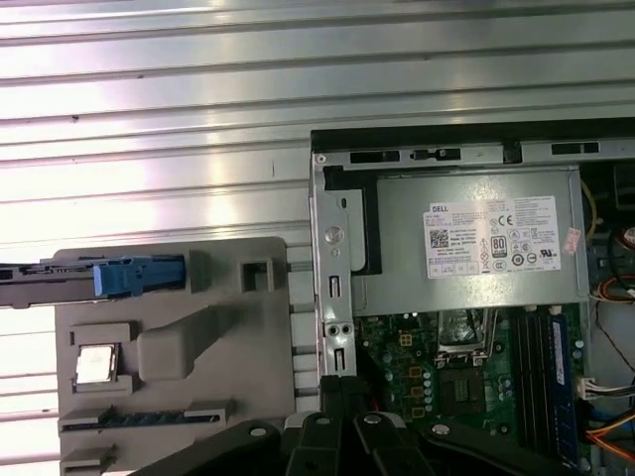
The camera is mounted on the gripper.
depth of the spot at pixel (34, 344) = 0.370 meters
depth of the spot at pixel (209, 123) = 0.382 meters
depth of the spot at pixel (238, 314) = 0.367 meters
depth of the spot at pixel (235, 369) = 0.365 meters
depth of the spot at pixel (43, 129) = 0.380 meters
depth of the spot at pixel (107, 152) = 0.380 meters
